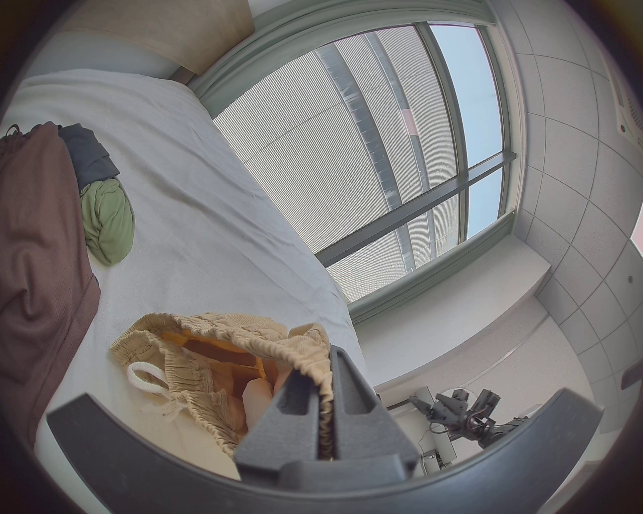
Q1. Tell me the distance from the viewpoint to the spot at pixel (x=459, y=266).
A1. 73.5 inches

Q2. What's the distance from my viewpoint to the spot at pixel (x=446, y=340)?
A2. 61.0 inches

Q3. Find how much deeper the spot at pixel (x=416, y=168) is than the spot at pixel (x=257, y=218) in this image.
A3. 21.5 inches

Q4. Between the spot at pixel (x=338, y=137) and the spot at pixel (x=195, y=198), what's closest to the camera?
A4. the spot at pixel (x=195, y=198)

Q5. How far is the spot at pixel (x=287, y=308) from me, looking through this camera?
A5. 22.9 inches

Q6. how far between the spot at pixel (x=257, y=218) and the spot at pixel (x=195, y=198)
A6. 13.5 inches

